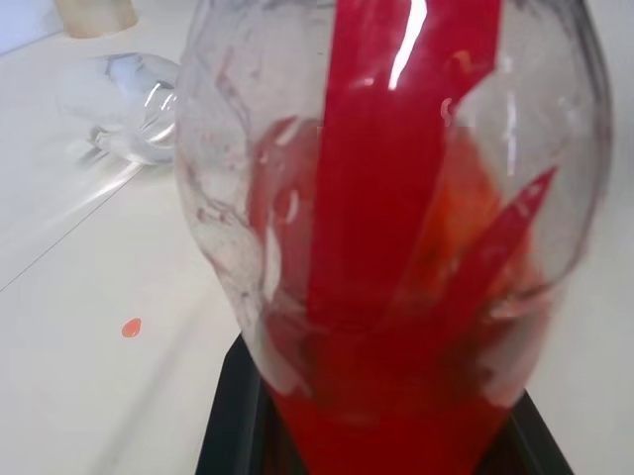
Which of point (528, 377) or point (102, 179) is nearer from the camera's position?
point (528, 377)

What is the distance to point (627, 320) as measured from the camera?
0.160 metres

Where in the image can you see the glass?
[124, 109]

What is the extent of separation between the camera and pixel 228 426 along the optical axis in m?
0.060

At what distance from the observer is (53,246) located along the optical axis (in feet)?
0.750

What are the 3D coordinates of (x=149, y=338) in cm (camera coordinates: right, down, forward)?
(-7.6, 4.5, 17.5)

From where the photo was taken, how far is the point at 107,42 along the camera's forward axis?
0.524 metres

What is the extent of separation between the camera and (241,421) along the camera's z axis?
0.061m

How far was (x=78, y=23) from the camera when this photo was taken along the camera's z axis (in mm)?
532

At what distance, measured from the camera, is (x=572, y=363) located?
0.149 metres

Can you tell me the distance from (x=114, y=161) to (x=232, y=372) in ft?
0.898

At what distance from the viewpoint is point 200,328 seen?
0.176 metres

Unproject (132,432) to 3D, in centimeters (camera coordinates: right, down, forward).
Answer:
(-7.0, 7.3, 14.6)

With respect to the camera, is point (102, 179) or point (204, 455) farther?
point (102, 179)

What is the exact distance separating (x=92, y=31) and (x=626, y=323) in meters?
0.670

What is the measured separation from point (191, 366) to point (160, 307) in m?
0.039

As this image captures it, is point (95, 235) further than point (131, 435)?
Yes
